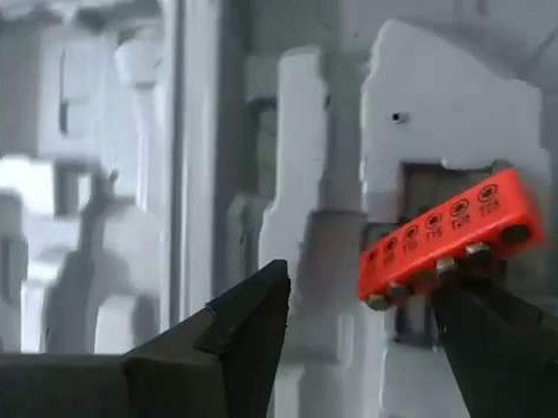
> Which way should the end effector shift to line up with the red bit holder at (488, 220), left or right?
For the red bit holder at (488, 220), it's right.
